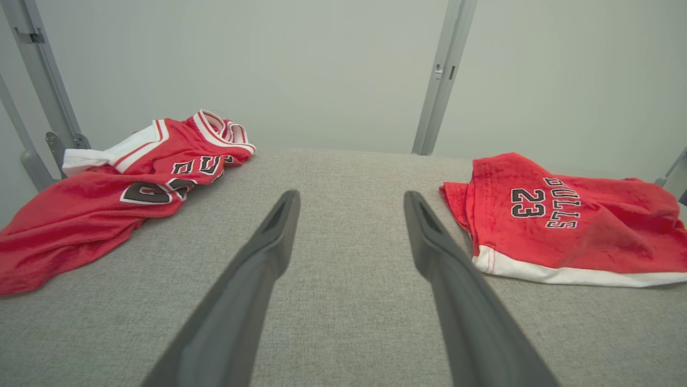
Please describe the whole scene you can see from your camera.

Two red garments with white trim and dark lettering lie on a grey fabric-like surface, one on the left and one on the right. My two gripper fingers reach in from the bottom with nothing between them. Behind the surface are pale panels with metal frame posts.

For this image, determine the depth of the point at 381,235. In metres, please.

Estimated at 0.274 metres.

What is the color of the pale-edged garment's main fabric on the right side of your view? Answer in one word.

Red

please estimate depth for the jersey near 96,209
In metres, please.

The depth is 0.223 metres.

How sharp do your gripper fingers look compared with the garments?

The gripper fingers look blurry, while the garments are noticeably sharper.

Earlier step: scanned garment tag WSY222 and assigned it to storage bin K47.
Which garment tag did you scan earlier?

Tag WSY222

